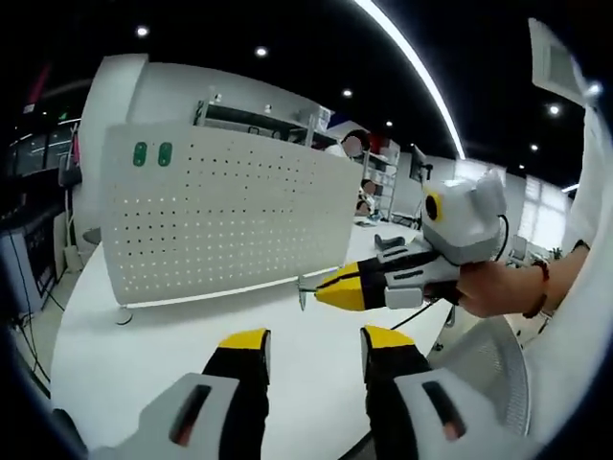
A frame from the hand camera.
point x=440, y=156 distance to camera (m)	4.87
far object point x=306, y=164 vs point x=370, y=171	point x=370, y=171
depth at point x=430, y=308 (m)	0.50
camera depth of point x=299, y=214 (m)	0.53
camera range to point x=251, y=94 (m)	2.43
point x=384, y=161 range from camera (m)	4.29
dist point x=370, y=171 to point x=384, y=161 (m)	0.66
